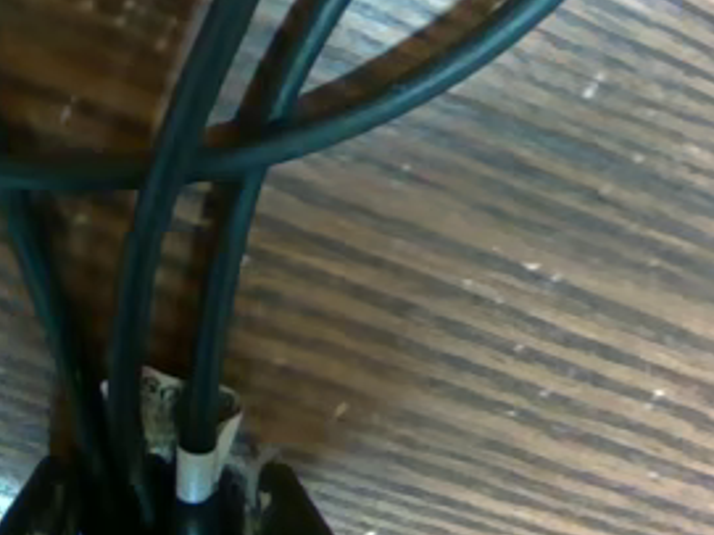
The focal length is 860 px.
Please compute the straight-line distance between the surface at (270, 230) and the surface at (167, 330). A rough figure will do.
It's about 15 mm.

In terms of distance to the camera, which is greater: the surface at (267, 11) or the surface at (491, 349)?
Farther: the surface at (491, 349)

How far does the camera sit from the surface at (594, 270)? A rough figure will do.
Its depth is about 98 mm.

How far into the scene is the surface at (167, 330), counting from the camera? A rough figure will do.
It's 89 mm away.

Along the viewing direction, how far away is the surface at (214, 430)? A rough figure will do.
Estimated at 92 mm.

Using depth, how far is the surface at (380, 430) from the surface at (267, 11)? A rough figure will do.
About 49 mm, straight-line.

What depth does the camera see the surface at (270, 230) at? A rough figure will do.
That's 87 mm.

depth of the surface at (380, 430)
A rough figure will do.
About 101 mm.

